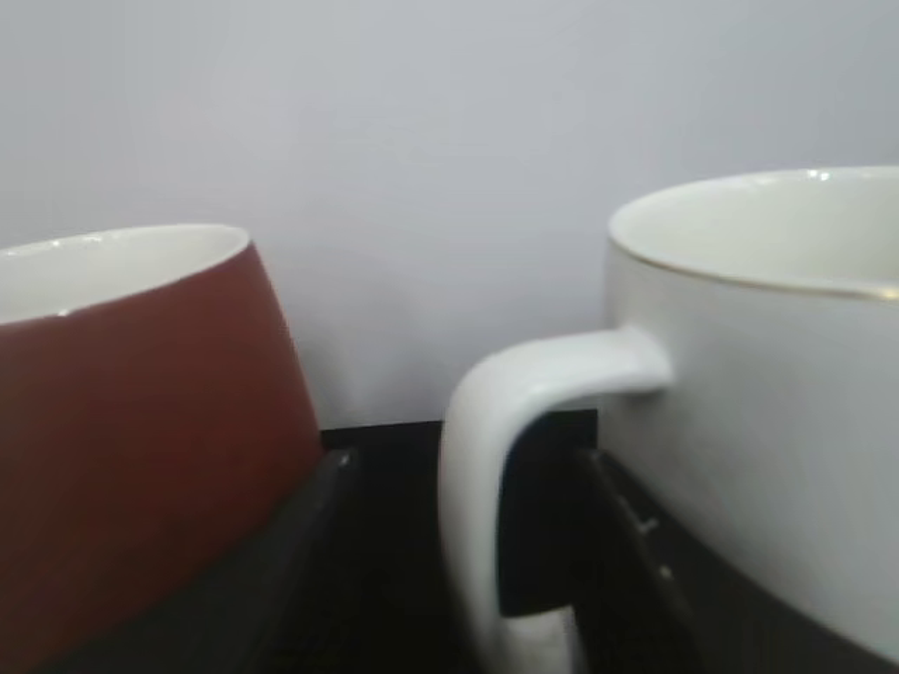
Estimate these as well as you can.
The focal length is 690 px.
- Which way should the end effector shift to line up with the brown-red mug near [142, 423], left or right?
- Left, that's it.
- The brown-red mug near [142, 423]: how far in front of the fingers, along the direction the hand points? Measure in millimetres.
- Something like 8 millimetres.
